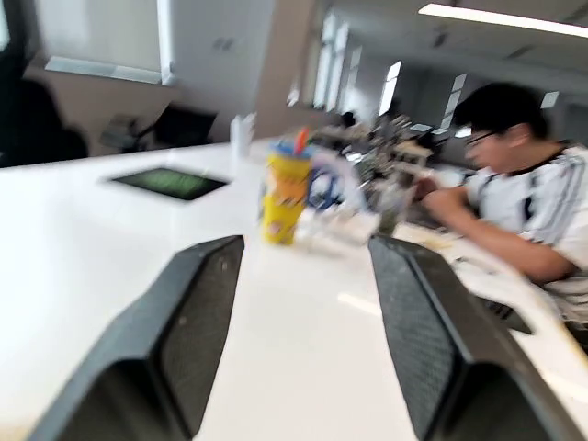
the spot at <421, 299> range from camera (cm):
6.4
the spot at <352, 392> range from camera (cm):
30.6
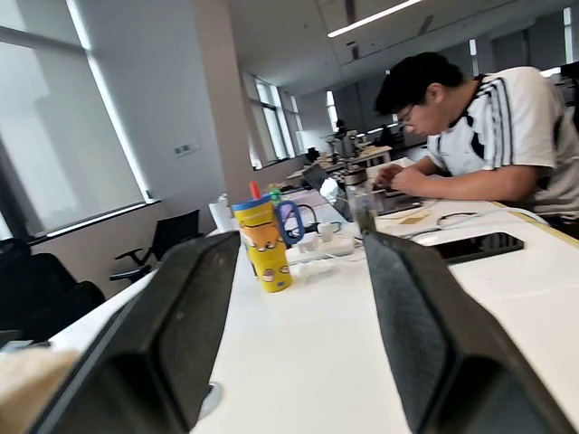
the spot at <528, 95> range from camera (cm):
67.8
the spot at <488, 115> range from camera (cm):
74.5
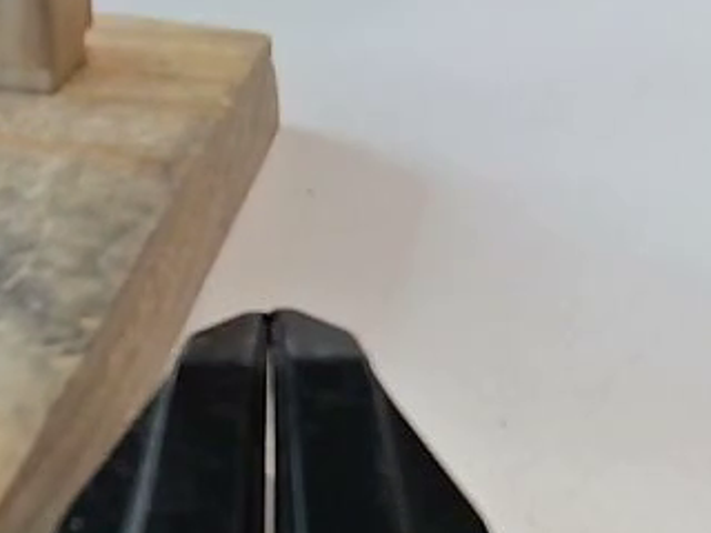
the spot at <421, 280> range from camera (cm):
13.6
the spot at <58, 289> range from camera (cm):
9.4
